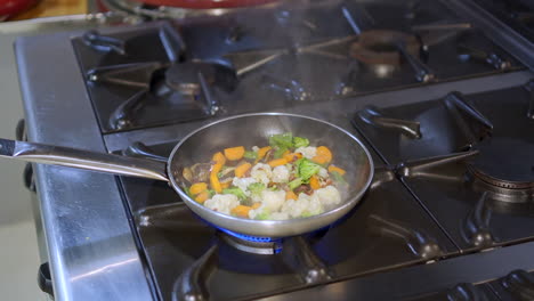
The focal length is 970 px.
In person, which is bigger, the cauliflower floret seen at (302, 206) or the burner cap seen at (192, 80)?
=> The burner cap
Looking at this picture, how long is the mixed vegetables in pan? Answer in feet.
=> Approx. 0.7ft
